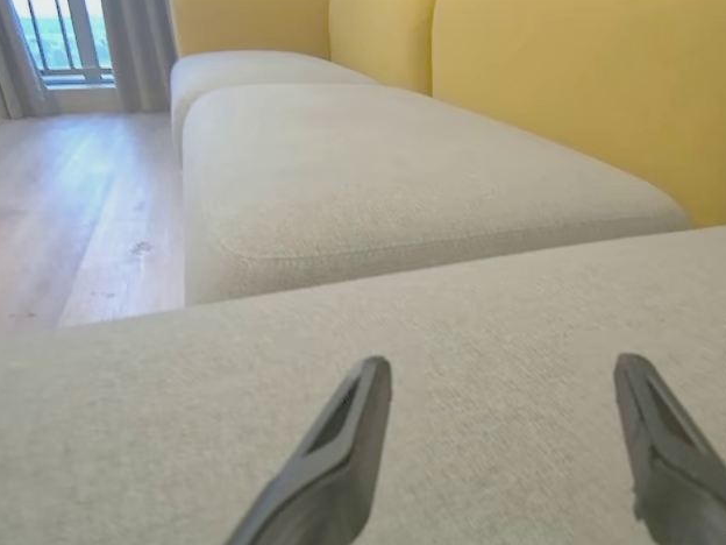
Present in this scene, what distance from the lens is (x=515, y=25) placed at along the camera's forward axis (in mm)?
1084

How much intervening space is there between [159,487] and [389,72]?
69.45 inches

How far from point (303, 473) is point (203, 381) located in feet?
0.59

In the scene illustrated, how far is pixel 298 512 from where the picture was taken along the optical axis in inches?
2.90

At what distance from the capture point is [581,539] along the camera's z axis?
150mm

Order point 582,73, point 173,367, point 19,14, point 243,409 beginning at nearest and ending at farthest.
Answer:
point 243,409 < point 173,367 < point 582,73 < point 19,14

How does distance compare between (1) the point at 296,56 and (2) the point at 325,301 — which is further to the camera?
(1) the point at 296,56

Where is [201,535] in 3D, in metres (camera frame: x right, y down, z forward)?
(-0.046, 0.076, 0.171)

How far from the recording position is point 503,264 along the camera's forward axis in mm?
369

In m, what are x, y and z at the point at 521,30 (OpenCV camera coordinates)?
(0.295, -0.454, 1.066)

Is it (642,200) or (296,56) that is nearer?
(642,200)

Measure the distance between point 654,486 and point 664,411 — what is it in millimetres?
13

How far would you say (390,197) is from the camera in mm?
583

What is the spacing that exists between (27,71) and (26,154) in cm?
100.2

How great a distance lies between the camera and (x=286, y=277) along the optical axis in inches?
20.01

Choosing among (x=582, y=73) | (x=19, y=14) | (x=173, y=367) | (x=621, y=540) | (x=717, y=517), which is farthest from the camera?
(x=19, y=14)

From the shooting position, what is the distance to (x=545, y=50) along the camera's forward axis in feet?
3.24

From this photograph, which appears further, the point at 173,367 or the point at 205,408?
the point at 173,367

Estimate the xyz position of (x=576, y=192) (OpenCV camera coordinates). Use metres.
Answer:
(0.234, -0.091, 0.608)

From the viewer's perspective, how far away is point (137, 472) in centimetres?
20.0

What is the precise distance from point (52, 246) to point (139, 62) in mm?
2099

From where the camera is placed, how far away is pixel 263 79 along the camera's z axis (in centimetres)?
154.4

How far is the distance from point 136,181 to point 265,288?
1.73m
